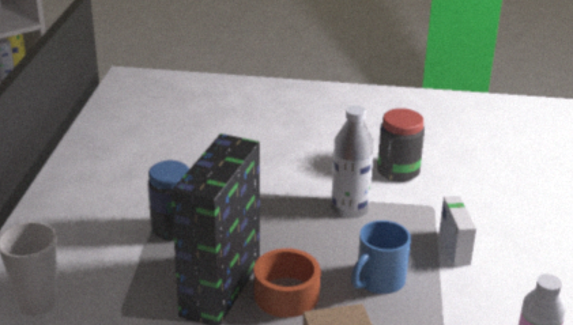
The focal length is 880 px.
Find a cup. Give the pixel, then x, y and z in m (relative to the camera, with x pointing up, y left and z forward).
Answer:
[30, 269], at (-0.141, 0.335, 1.155)

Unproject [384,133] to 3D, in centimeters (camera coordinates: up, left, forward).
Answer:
(4.7, -16.3, 146.2)

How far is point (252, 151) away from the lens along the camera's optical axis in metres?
1.174

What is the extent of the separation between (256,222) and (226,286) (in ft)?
0.368

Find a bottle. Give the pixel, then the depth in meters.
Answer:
[541, 324], 1.101 meters

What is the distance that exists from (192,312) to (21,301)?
233 millimetres

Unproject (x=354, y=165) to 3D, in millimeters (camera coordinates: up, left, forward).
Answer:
(-4, -104, 1351)

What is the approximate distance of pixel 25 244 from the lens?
1211 millimetres

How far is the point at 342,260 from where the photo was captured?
51.85 inches

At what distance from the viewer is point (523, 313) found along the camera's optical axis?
3.669ft

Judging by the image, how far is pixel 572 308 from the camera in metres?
1.240

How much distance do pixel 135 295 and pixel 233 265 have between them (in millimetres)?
156

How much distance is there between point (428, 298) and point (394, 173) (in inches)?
11.53

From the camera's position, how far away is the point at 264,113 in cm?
169.1

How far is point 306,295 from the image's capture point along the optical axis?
120.1cm

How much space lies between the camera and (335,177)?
138.3 cm
